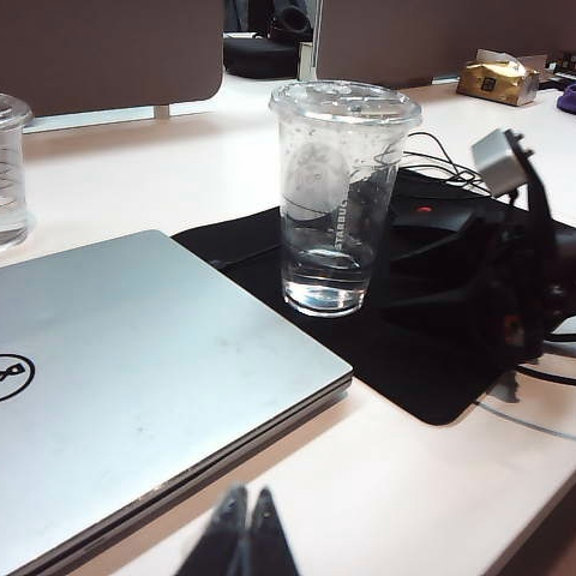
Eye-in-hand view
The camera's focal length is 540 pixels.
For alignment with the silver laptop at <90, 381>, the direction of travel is left.
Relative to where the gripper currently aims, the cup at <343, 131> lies 2.9 centimetres to the right and 0.9 centimetres up.
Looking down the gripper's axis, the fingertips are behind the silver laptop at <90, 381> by 16.8 centimetres.
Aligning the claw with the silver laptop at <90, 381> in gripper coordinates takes 10.7 centimetres to the left and 10.6 centimetres down.
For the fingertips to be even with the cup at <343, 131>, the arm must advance 24.4 centimetres.
